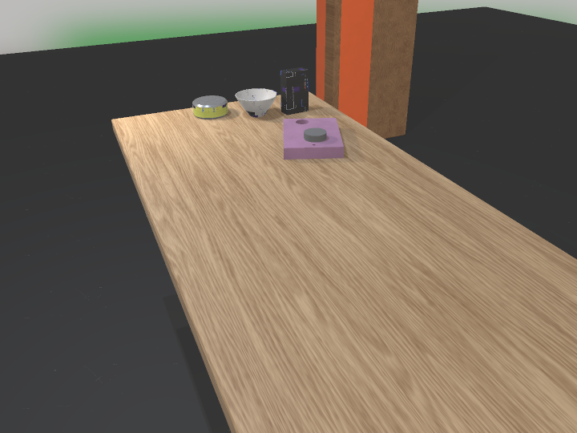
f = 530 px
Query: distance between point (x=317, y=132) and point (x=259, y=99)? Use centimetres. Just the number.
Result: 29.4
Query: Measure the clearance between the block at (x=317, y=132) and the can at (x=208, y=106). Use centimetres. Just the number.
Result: 17.0
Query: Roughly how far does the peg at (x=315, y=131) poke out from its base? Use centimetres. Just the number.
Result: 1.4
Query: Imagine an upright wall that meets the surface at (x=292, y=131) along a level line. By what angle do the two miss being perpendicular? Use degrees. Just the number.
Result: 0
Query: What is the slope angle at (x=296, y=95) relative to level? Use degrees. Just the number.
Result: 90
